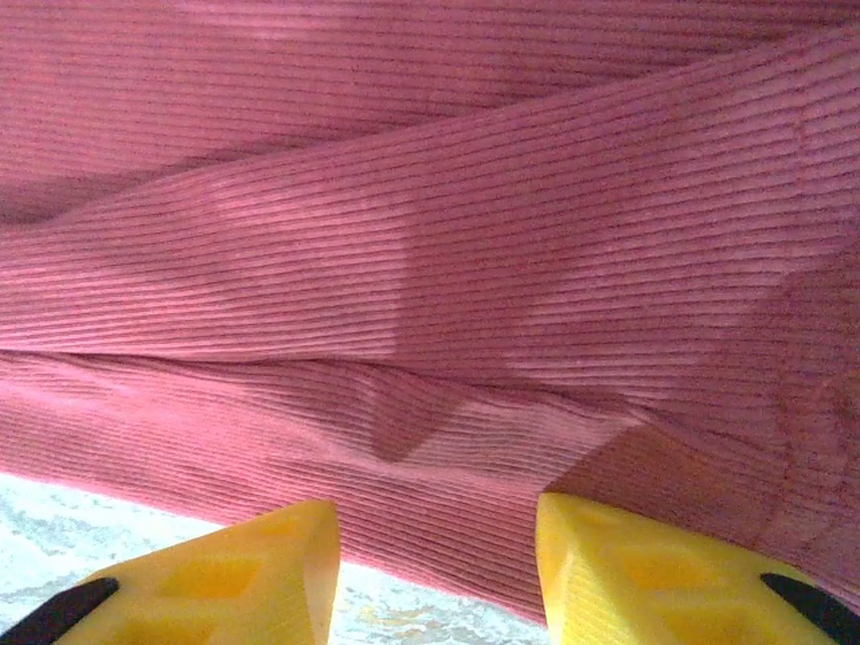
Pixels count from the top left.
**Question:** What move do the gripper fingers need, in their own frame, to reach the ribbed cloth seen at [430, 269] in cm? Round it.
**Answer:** Left: 0cm, up: 4cm, forward: 1cm.

